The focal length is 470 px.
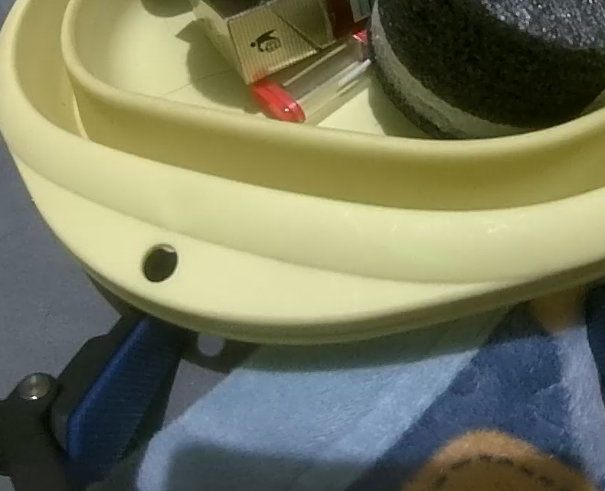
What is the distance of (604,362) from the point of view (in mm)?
116

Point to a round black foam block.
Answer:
(511, 3)

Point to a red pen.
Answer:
[282, 102]

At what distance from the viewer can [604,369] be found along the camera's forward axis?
11.6cm

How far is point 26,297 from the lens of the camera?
133 millimetres

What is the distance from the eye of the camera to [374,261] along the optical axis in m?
0.093

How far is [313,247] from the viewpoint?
97 mm

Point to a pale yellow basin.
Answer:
(312, 217)

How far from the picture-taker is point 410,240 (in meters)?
0.091

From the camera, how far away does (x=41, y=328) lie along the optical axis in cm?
12.9
